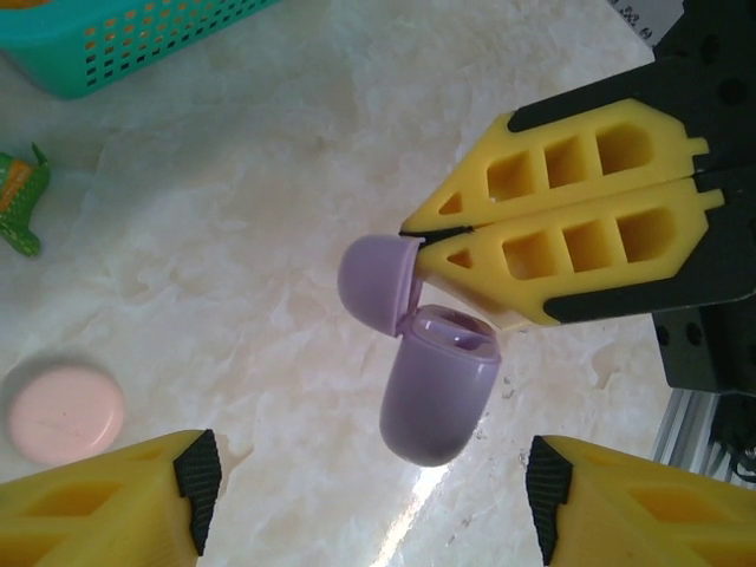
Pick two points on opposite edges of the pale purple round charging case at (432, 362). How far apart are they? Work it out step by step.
Real size ≈ 4.7 cm
Opposite edges: (394, 236), (459, 452)
Size in pixels = √((459 − 394)² + (452 − 236)²) = 226 px
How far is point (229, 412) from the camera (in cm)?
26.6
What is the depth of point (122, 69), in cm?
27.0
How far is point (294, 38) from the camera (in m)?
0.338
